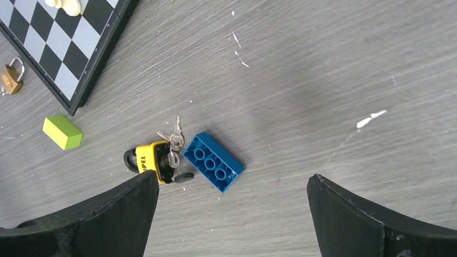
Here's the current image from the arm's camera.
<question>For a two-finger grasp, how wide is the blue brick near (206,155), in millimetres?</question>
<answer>37 mm</answer>
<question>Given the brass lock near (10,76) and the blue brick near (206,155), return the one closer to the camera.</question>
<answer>The blue brick</answer>
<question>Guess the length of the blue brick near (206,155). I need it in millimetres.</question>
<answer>64 mm</answer>
